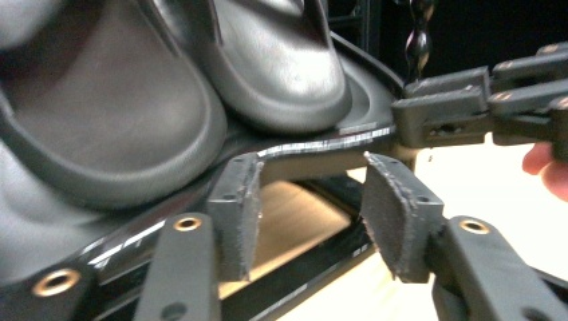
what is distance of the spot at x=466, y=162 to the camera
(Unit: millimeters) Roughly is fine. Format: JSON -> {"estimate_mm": 339}
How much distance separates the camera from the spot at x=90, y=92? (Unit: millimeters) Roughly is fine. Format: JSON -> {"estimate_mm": 146}
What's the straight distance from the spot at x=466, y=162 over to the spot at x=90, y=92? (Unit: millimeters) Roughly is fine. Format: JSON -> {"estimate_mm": 369}
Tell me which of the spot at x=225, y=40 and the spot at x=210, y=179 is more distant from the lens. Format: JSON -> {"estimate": "spot at x=225, y=40"}
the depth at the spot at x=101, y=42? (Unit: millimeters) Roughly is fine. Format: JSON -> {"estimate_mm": 165}
